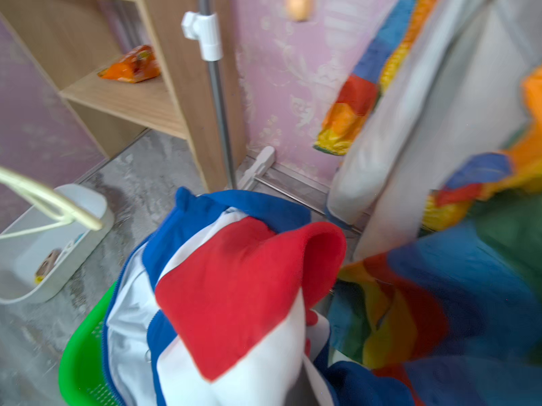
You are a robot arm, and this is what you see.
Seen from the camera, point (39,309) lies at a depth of 476 mm.
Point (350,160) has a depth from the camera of 408 mm.
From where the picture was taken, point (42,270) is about 509 mm away.
